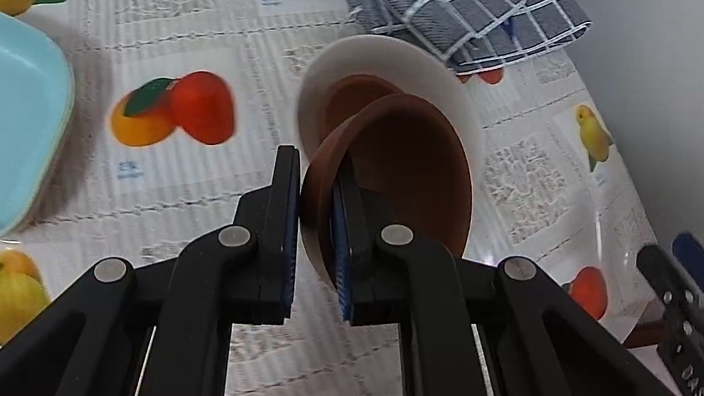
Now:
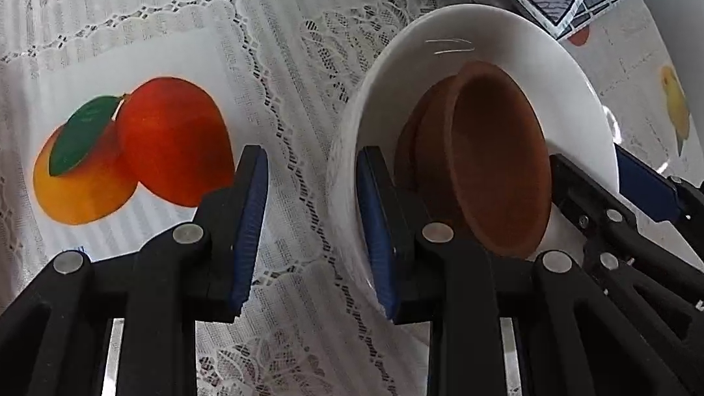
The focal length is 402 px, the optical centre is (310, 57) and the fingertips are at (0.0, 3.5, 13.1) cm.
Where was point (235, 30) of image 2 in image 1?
[246, 51]
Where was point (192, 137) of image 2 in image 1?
[215, 106]
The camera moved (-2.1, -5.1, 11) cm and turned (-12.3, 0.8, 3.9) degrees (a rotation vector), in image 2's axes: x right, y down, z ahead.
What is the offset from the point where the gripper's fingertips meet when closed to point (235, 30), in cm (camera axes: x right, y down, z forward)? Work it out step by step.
Match in image 1: (246, 51)
Lens distortion: small
Without the rotation = (246, 51) rotated by (12.3, -0.8, -3.9) degrees = (235, -32)
Shift in y = -32 − 30 = -62 px
Pixels from centre = -32 − 57 = -89 px
Depth = (focal length × move down − pixels from centre × move ahead) / shift = (402 × (-5.1) − (-89) × 11) / (-62) = (-2050.2 − (-979)) / (-62) = -1071.2 / (-62) = 17.3 cm
Right of the camera = (x − centre x) × depth / focal length = (235 − 310) × 17.3 / 402 = -3.2 cm
Down from the camera = (y − centre y) × depth / focal length = (30 − 57) × 17.3 / 402 = -1.2 cm
Offset = (right, down, depth) − fingertips = (-3.2, -1.2, 17.3) − (0.0, 3.5, 13.1) = (-3.2, -4.7, 4.2) cm
If I closed now, would that point be between the fingertips? no
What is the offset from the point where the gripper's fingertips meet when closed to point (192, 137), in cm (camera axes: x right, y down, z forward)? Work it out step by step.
Match in image 1: (215, 106)
Lens distortion: small
Without the rotation = (215, 106) rotated by (12.3, -0.8, -3.9) degrees = (210, 26)
Shift in y = 26 − 137 = -111 px
Pixels from centre = 26 − 57 = -31 px
Depth = (focal length × move down − pixels from centre × move ahead) / shift = (402 × (-5.1) − (-31) × 11) / (-111) = (-2050.2 − (-341)) / (-111) = -1709.2 / (-111) = 15.4 cm
Right of the camera ≈ -4.7 cm
Down from the camera ≈ 3.2 cm
Offset = (right, down, depth) − fingertips = (-4.7, 3.2, 15.4) − (0.0, 3.5, 13.1) = (-4.7, -0.3, 2.3) cm
If I closed now, would that point be between the fingertips? no
